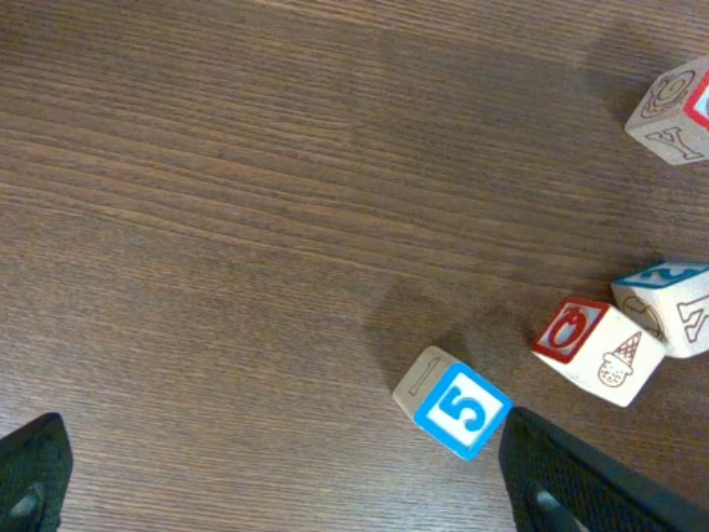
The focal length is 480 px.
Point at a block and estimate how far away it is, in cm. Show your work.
Pixel: (677, 296)
Edges: (665, 262), (696, 353)
Apparent span = √((696 - 665)² + (353 - 262)²) = 96 px
Actual span ≈ 4.0 cm
Depth = focal length × actual span / apparent span = 480 × 4.0 / 96 = 20.0 cm
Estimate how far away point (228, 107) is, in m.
0.207
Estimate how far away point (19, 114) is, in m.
0.204
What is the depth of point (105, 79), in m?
0.205
